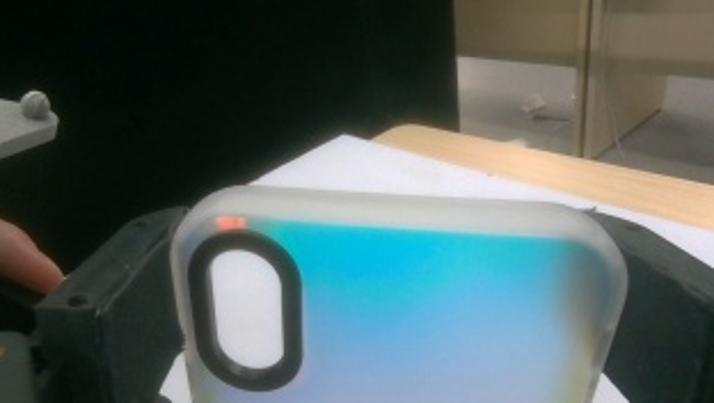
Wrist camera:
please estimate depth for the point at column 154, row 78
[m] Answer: 1.121 metres
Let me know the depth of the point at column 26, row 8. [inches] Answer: 35.9 inches
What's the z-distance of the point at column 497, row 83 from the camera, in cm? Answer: 256.8 centimetres
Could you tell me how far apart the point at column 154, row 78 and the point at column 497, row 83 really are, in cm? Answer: 189.4 centimetres
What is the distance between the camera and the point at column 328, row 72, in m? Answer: 1.492 metres
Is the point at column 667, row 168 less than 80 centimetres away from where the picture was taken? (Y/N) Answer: N
